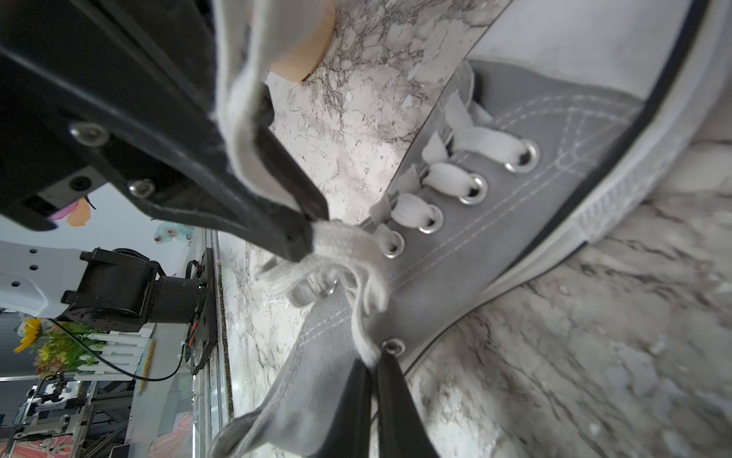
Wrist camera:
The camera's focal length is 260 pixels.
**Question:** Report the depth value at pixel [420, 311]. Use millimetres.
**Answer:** 89 mm

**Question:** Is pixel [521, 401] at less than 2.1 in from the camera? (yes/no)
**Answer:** no

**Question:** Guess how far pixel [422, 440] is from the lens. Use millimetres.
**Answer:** 60 mm

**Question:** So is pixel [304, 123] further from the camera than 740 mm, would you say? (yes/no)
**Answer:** no

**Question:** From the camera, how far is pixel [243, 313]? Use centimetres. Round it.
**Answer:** 31 cm

